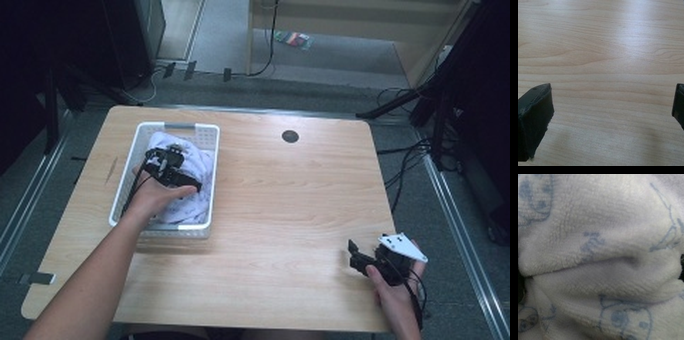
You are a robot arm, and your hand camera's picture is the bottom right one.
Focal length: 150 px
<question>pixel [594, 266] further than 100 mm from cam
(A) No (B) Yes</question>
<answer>A</answer>
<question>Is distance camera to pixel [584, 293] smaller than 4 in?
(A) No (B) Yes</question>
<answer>B</answer>
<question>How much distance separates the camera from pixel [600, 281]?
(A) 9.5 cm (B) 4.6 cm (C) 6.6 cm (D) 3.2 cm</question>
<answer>C</answer>
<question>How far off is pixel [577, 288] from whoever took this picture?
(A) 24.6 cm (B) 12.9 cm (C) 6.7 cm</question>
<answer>C</answer>
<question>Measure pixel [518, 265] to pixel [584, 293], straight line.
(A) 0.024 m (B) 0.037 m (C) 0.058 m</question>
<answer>B</answer>
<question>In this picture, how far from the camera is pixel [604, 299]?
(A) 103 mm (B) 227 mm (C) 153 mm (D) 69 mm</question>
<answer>D</answer>
